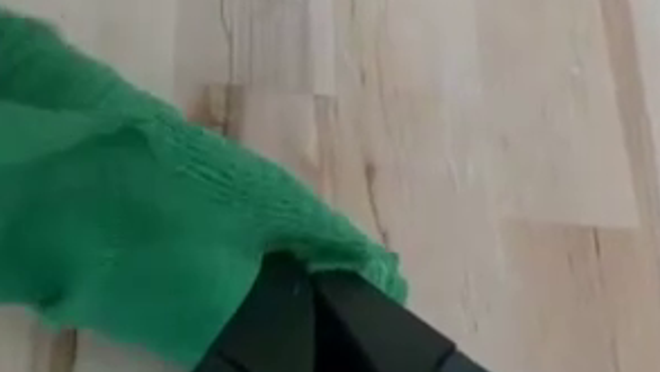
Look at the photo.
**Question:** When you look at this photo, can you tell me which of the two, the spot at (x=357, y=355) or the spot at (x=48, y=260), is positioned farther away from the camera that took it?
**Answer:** spot at (x=48, y=260)

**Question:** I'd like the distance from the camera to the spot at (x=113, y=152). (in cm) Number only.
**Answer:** 10.6

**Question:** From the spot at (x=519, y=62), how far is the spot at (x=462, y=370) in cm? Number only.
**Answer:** 16.1

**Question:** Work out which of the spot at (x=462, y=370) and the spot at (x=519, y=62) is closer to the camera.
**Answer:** spot at (x=462, y=370)

